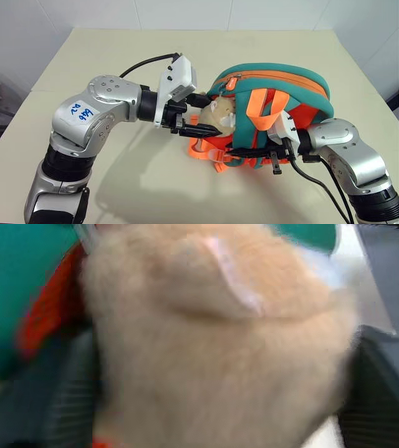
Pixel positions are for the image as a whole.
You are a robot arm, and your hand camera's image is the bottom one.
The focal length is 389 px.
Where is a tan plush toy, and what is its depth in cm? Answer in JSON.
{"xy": [207, 380], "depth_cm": 6.9}
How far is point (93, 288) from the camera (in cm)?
7.5
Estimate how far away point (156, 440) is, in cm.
7.7
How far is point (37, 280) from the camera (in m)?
0.075
